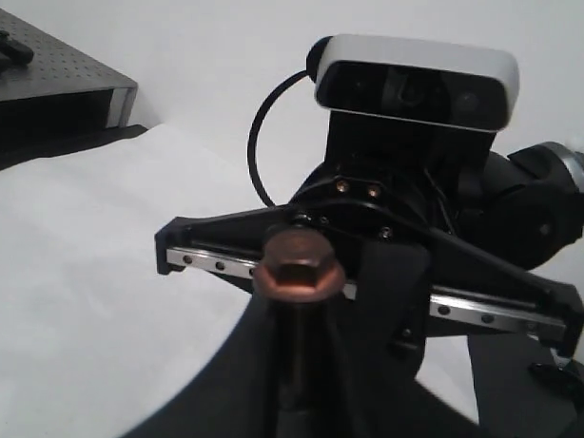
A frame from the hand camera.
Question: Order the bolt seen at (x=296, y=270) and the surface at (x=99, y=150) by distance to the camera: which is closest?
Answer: The bolt seen at (x=296, y=270), it seems.

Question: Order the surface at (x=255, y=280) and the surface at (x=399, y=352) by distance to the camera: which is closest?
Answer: The surface at (x=255, y=280), it seems.

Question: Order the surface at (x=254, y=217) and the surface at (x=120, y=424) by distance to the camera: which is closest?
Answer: The surface at (x=254, y=217), it seems.

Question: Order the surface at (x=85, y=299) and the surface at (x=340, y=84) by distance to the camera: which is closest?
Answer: The surface at (x=340, y=84), it seems.

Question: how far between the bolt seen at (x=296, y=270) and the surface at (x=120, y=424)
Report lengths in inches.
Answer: Approximately 12.0 inches.

